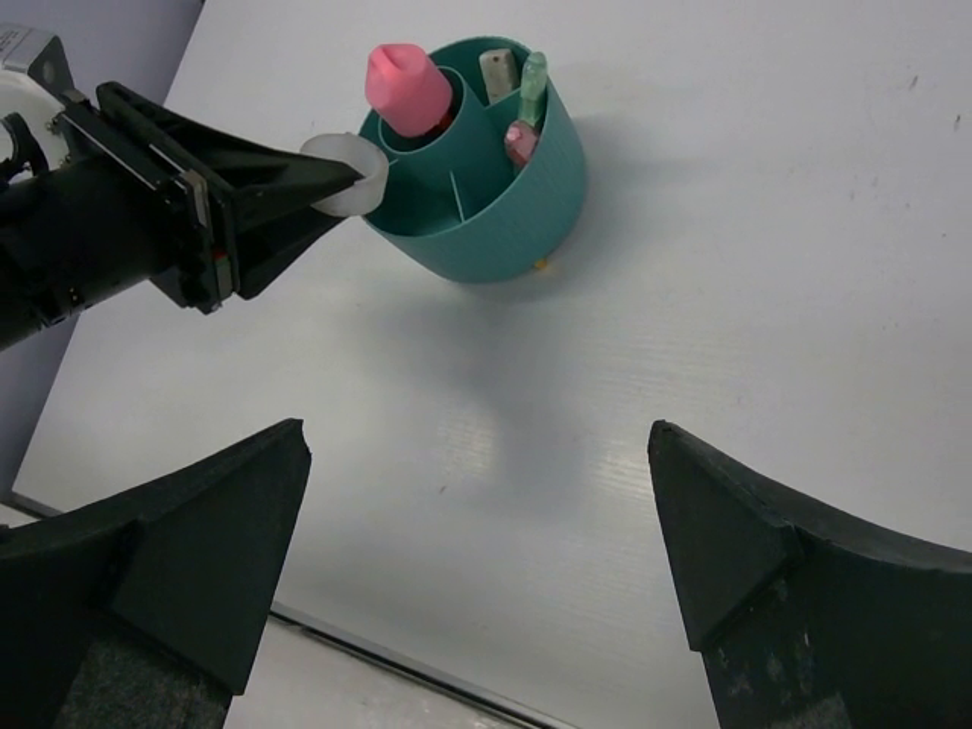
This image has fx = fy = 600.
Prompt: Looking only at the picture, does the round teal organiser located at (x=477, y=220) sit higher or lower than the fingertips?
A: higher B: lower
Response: A: higher

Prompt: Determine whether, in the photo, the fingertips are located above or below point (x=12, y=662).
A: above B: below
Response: A: above

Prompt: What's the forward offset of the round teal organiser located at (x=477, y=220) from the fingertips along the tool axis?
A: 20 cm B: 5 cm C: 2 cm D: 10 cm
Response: A: 20 cm

